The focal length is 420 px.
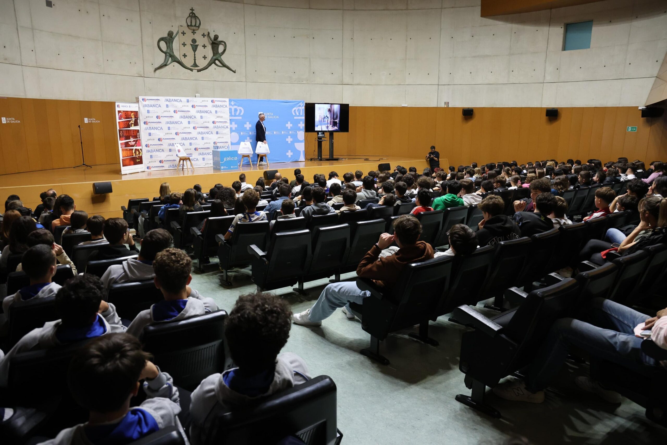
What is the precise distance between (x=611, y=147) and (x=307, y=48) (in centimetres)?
1050

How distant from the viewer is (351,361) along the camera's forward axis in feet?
10.2

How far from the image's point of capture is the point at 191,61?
13.3m

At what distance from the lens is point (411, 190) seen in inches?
277

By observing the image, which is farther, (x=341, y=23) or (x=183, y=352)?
(x=341, y=23)

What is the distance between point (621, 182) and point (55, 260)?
8569 mm

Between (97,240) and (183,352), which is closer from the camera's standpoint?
(183,352)

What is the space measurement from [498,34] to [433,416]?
1490 cm

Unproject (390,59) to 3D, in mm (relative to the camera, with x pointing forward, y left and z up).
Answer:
(15391, -2066, 5927)

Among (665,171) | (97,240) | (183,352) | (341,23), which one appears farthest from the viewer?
(341,23)

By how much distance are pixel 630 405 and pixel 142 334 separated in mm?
2835

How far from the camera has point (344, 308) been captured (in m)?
3.96

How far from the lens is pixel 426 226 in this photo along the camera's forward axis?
4.93 m

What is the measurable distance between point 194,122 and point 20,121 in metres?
4.12

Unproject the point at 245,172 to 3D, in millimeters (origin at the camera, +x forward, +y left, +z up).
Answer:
(10633, 2208, 1260)

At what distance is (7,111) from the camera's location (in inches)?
399

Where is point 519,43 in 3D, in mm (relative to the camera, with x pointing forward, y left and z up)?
(14125, -6211, 5989)

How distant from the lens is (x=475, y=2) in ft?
47.3

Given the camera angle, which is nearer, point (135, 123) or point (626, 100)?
point (135, 123)

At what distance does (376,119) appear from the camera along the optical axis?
15797mm

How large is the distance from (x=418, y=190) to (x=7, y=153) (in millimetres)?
10356

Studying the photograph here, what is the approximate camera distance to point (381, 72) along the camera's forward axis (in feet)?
50.8

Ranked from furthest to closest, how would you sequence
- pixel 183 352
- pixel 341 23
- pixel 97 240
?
pixel 341 23 > pixel 97 240 > pixel 183 352
